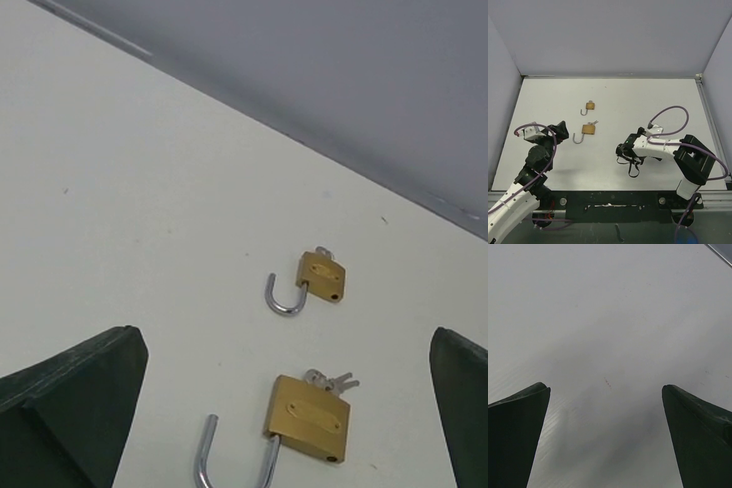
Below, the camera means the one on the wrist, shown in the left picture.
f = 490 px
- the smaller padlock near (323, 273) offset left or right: 24 mm right
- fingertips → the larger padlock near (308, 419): 246 mm
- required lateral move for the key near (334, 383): Right
